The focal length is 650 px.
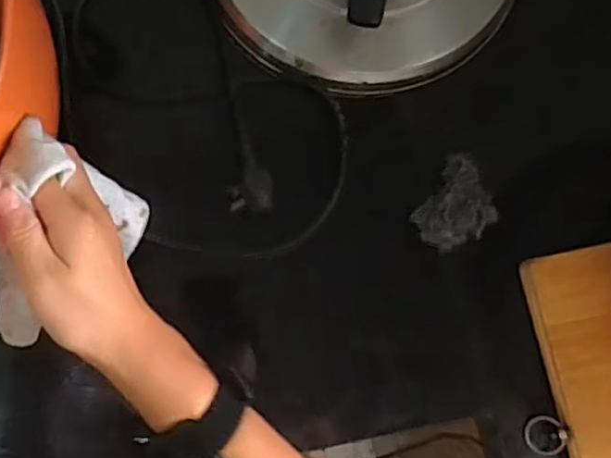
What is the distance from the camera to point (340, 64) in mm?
565

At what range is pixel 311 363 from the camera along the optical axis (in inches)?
22.53

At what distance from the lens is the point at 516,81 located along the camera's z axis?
936mm

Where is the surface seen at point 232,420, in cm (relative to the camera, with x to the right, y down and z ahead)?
(-4.1, 10.3, 35.3)

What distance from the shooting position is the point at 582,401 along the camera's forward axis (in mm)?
573

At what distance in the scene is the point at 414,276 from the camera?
1.938 feet

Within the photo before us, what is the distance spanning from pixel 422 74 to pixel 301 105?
10.2 cm

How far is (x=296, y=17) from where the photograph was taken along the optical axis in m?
0.554

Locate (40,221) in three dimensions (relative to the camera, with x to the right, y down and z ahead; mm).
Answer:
(-140, -4, 325)

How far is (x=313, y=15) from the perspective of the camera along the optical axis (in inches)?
21.86

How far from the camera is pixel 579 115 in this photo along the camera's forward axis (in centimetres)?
91.3

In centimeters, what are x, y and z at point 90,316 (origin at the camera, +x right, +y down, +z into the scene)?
(-11.2, 4.6, 32.5)

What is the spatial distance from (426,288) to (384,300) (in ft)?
0.127

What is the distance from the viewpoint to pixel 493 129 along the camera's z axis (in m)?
0.952
